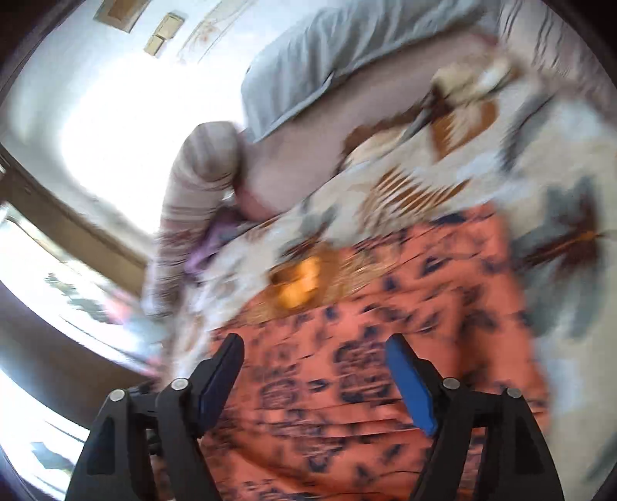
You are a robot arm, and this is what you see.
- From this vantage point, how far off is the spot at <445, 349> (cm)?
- The camera is 14.9 centimetres from the spot at <445, 349>.
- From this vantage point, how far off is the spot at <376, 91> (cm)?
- The camera is 31.9 centimetres from the spot at <376, 91>.
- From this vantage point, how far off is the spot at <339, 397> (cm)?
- The camera is 18.4 centimetres from the spot at <339, 397>.
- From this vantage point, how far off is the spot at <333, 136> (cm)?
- The camera is 39.7 centimetres from the spot at <333, 136>.
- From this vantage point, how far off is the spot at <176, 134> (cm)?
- The camera is 64.9 centimetres from the spot at <176, 134>.
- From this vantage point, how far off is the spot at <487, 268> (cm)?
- The camera is 15.0 centimetres from the spot at <487, 268>.
